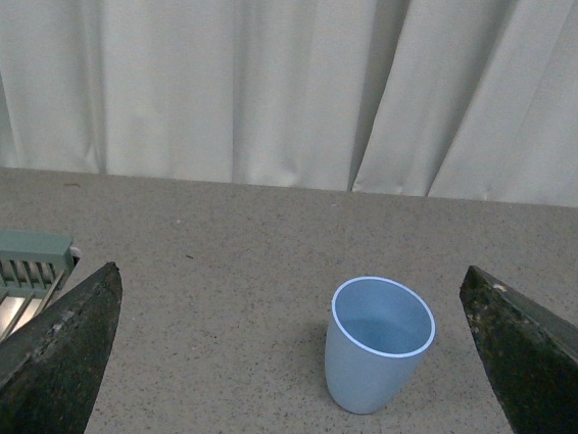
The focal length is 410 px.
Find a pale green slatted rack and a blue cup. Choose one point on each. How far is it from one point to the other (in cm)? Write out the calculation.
Pale green slatted rack: pixel (2, 263), depth ~ 48.1 cm
Blue cup: pixel (381, 325), depth ~ 36.3 cm
Offset in the image plane ~ 41.4 cm
Depth offset = 48.1 - 36.3 = 11.8 cm
Straight-line distance = sqrt(offset in the image plane**2 + depth offset**2) = sqrt(41.4**2 + 11.8**2) = 43.0 cm
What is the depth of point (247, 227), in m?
0.564
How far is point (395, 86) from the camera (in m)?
0.545
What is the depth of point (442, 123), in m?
0.605
